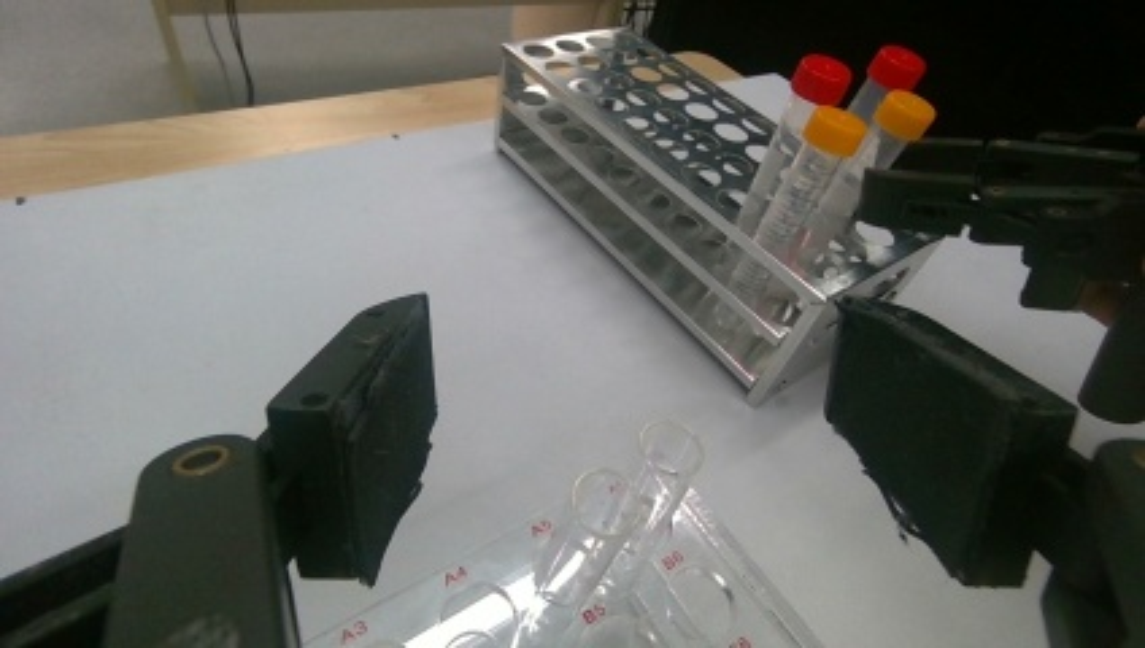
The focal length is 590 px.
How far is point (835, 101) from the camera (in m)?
0.233
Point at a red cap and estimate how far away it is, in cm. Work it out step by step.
Position in the image: (822, 79)
Edge pixels: (798, 71), (846, 90)
Span in pixels = √((846 - 798)² + (90 - 71)²) = 52 px
Physical span ≈ 2.0 cm
Distance = focal length · physical span / span in pixels = 590 · 2.0 / 52 = 22.7 cm
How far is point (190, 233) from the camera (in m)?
0.300
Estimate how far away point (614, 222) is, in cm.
33.4
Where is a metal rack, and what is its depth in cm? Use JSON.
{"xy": [633, 141], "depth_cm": 29.0}
